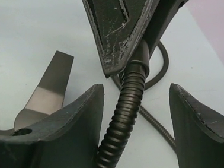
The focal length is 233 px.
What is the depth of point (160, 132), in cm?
44.6
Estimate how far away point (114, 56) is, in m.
0.145
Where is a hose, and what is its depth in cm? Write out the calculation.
Pixel: (123, 120)
Edge pixels: (111, 120), (133, 127)
Apparent span = √((133 − 111)² + (127 − 120)²) = 23 px
Real span ≈ 1.2 cm
Distance = focal length × real span ÷ apparent span = 233 × 1.2 ÷ 23 = 12.2 cm
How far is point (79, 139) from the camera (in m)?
0.089
